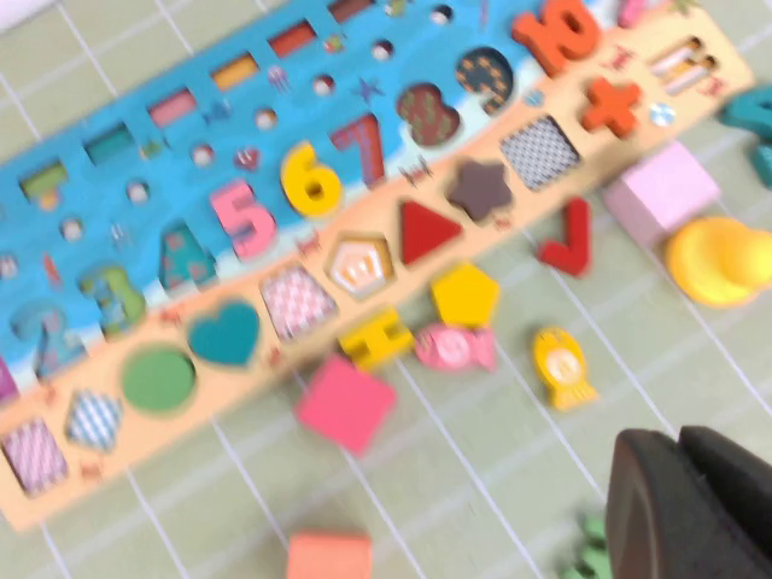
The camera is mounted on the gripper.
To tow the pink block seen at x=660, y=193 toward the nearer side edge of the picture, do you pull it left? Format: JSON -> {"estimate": "no"}
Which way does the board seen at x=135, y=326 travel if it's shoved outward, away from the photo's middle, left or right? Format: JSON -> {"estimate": "left"}
